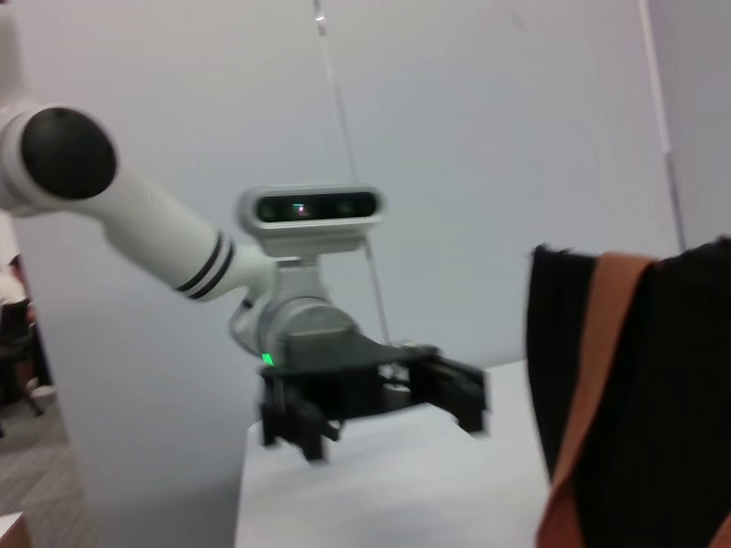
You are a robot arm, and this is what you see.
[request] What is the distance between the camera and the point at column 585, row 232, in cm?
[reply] 89.8 centimetres
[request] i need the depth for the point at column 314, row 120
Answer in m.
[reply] 0.835 metres
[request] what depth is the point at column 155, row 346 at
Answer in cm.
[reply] 82.7 centimetres
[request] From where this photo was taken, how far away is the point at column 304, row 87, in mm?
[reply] 830 millimetres
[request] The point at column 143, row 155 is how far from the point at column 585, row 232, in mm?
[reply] 555 millimetres
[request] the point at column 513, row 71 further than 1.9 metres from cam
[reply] no
